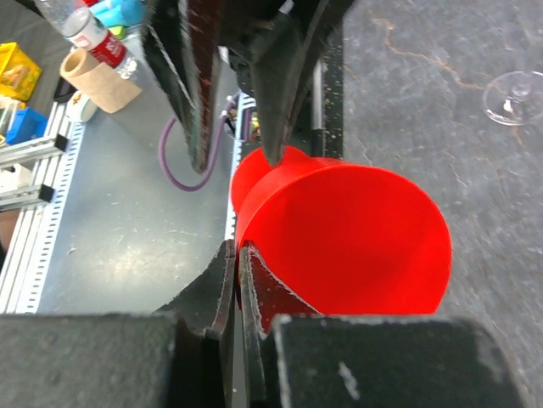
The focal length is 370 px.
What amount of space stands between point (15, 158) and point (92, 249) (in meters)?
0.33

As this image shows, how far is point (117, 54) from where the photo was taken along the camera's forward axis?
64.5cm

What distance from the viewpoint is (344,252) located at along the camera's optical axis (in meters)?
0.16

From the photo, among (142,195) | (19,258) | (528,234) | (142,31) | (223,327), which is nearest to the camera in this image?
(223,327)

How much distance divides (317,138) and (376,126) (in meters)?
0.07

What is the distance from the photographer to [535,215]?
0.37 metres

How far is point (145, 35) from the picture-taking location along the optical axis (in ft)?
0.63

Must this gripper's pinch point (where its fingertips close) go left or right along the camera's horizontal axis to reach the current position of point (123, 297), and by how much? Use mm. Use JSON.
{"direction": "left", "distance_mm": 199}

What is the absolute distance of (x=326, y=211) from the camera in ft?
0.49

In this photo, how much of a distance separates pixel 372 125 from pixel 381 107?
27mm

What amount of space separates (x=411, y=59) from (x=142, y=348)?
52.6 centimetres

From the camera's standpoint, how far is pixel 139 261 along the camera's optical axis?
52.1 centimetres

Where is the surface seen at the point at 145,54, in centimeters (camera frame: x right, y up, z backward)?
(-7.2, 8.5, -20.2)

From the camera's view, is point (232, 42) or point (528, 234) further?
point (528, 234)

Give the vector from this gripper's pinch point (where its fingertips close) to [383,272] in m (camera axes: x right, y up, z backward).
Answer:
(0.061, -0.011, -0.010)

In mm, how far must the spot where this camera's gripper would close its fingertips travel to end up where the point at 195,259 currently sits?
355

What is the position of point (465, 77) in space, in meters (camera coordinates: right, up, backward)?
(0.226, 0.148, -0.447)

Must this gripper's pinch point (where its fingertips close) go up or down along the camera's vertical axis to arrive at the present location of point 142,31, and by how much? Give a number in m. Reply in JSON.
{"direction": "up", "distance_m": 0.111}

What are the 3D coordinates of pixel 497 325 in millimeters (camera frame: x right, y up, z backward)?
(205, -111, -349)

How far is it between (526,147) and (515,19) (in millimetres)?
170

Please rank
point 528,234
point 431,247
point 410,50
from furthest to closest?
point 410,50, point 528,234, point 431,247

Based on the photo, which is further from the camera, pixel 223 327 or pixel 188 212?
pixel 188 212

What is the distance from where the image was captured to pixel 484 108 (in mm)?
426

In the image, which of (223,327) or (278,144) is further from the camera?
(278,144)

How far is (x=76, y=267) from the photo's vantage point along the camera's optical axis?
0.56 meters

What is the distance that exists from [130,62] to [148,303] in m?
0.46

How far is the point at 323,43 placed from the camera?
19.4 cm
